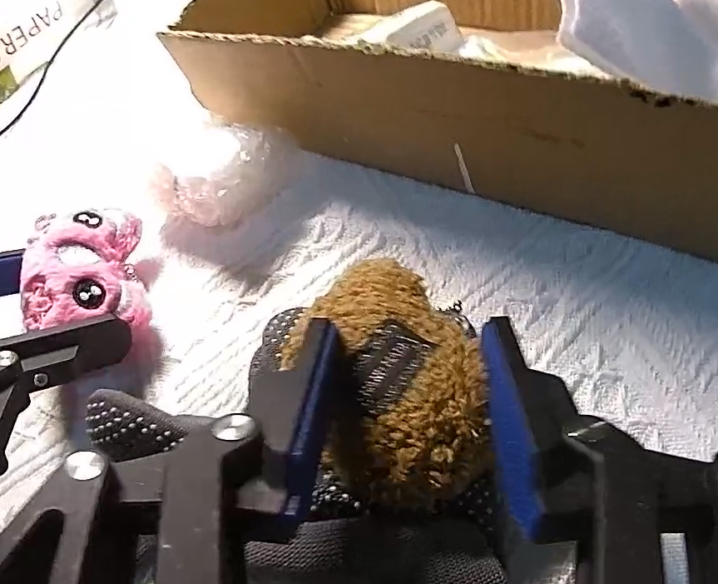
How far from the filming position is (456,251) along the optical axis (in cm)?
17.4

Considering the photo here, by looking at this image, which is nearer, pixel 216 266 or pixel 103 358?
pixel 103 358

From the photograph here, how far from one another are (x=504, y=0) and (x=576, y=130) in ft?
0.47

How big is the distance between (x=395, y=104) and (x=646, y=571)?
0.14 metres

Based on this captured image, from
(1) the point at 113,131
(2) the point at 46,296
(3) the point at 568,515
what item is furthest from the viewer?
(1) the point at 113,131

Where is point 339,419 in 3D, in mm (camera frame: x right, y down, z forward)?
(-5, 30, 117)

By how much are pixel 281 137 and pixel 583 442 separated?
0.17m

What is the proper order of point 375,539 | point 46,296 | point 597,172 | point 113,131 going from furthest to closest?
point 113,131 > point 46,296 > point 597,172 > point 375,539

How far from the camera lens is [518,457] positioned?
0.265 ft

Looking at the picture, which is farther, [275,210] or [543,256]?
[275,210]

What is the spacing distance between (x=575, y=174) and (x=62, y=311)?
0.17 metres

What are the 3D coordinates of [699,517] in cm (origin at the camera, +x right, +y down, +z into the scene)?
(5.2, 3.9, 6.4)

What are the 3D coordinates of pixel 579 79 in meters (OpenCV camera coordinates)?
(0.053, -0.050, 0.107)

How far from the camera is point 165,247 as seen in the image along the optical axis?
211 millimetres

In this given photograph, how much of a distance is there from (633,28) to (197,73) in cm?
18.1

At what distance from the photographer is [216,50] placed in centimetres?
18.0

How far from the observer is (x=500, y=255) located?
0.552 feet

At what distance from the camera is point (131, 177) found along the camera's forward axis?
24.6 cm

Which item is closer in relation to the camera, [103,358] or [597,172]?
[597,172]

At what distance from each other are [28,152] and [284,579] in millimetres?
325

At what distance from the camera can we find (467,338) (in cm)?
12.4

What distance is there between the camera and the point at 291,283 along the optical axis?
0.18 m

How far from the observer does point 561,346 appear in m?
0.14
